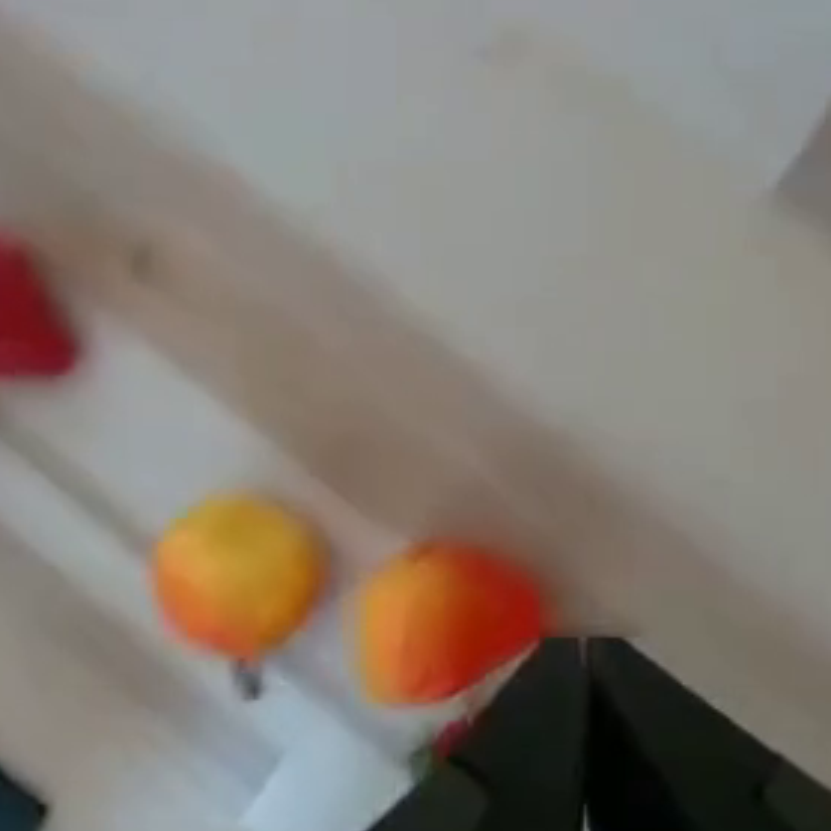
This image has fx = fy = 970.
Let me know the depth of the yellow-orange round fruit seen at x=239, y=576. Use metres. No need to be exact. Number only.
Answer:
0.18
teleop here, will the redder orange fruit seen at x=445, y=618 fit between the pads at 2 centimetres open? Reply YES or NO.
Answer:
NO
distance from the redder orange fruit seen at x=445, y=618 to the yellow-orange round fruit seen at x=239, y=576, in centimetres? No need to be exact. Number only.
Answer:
4
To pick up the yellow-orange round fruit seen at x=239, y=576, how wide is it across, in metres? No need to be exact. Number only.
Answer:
0.03
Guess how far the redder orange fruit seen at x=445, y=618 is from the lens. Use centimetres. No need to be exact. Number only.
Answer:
17
